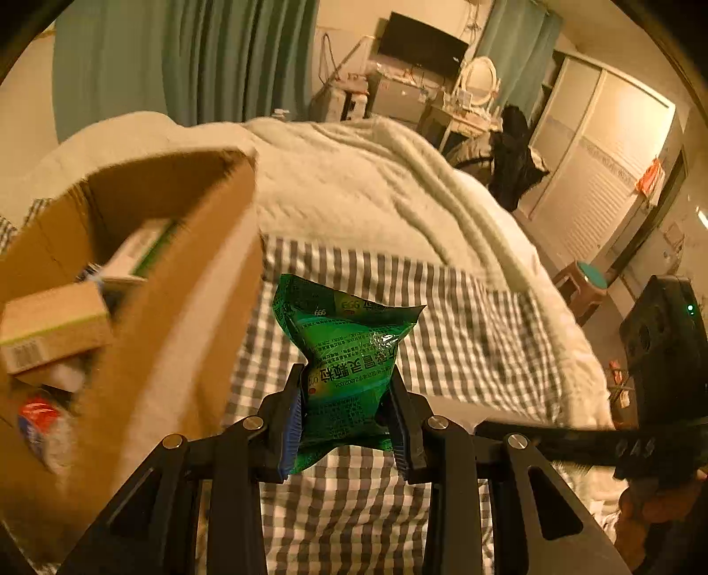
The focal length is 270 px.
Question: Is the green packet seen at (349,350) nearer the camera than the point at (470,200), or is it the reverse? Answer in a sentence.
Answer: That's the green packet seen at (349,350).

Question: Estimate the distance from the camera to the point at (180,364). Give it in meters. Tell me briefly.
Answer: Estimated at 0.101m.

Question: What depth would a depth sensor at the camera report for the cardboard box seen at (185,284) in meters? Tell me briefly.
Answer: About 0.103m.

Question: Tell me whether the point at (177,147) is closer to the camera than the point at (398,102).
Answer: yes

Question: At what distance from the camera does the point at (518,211) appear in meters? Answer in a sentence.
Answer: The point at (518,211) sits about 2.232m away.

